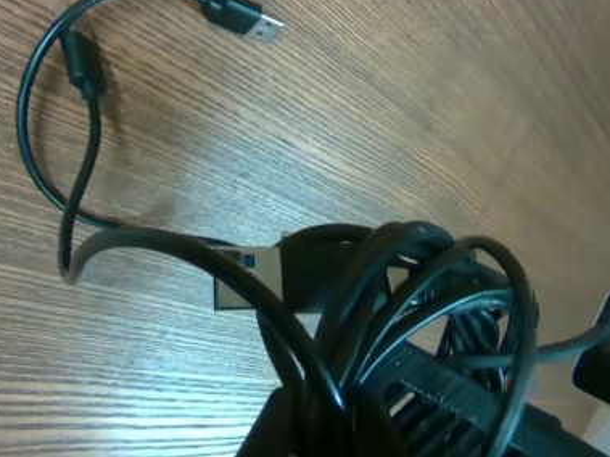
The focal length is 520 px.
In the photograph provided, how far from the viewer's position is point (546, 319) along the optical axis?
19.24 inches

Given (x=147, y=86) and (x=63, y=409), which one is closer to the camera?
(x=147, y=86)

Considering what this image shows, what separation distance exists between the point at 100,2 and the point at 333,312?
14.8 cm

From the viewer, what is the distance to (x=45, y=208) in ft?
0.644

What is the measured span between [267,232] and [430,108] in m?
0.123

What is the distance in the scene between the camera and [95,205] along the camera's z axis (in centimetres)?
20.7

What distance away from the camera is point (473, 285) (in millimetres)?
125

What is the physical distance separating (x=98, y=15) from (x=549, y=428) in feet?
0.629

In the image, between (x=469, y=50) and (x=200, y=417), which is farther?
(x=469, y=50)

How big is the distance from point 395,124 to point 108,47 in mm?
155

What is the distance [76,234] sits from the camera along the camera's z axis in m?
0.206

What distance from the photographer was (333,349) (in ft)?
0.326

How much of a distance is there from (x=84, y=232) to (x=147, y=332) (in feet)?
0.186

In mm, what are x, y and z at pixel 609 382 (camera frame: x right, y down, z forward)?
(102, 52, 169)

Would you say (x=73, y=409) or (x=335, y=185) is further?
(x=335, y=185)

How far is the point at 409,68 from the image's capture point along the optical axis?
280 millimetres

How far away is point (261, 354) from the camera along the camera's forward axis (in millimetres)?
285

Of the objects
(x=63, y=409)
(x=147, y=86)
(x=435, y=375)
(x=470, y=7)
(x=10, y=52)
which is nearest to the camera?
(x=435, y=375)

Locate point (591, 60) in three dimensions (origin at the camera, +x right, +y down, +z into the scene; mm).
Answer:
(219, -129, 388)

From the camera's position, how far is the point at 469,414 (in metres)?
0.128

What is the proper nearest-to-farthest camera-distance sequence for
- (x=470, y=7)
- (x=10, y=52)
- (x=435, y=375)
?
1. (x=435, y=375)
2. (x=10, y=52)
3. (x=470, y=7)

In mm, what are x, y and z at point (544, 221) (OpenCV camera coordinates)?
(199, -6, 424)

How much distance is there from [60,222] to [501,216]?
11.81 inches
